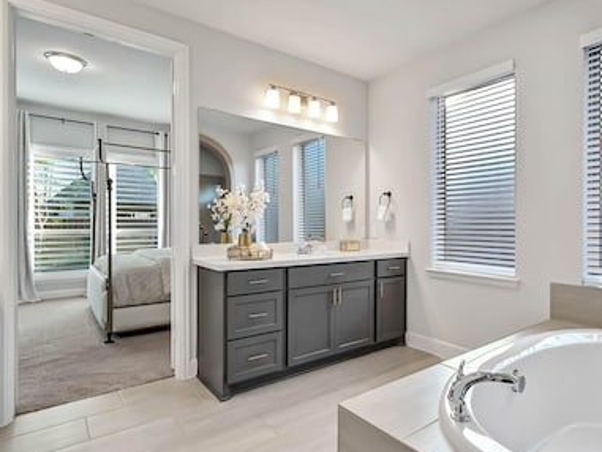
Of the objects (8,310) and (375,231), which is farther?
(375,231)

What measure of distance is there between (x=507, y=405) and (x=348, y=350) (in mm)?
1557

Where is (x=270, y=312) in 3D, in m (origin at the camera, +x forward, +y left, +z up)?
(2.51, 0.17, -0.57)

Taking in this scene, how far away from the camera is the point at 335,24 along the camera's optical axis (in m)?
2.66

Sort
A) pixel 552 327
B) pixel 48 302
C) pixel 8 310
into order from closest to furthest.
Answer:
1. pixel 552 327
2. pixel 8 310
3. pixel 48 302

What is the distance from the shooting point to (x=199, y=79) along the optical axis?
280cm

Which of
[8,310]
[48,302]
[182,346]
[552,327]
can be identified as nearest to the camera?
[552,327]

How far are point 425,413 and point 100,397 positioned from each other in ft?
7.05

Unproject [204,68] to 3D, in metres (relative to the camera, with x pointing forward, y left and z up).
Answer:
(2.82, 0.65, 1.12)

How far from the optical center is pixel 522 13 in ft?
7.63

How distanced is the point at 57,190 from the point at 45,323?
1901mm

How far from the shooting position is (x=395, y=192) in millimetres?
3299

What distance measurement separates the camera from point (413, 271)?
3.15m

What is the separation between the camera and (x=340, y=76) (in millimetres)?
3459

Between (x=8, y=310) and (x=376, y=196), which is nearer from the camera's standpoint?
(x=8, y=310)

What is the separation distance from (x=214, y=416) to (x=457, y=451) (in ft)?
5.20

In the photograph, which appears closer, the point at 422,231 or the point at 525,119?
the point at 525,119

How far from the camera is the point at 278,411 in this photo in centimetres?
218

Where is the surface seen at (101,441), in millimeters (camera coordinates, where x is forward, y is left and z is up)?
(1991, 950, -1066)

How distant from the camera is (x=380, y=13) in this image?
2488 millimetres

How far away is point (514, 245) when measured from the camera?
243 cm

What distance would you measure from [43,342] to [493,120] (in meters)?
4.14

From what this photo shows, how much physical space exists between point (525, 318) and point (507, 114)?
1.41 m
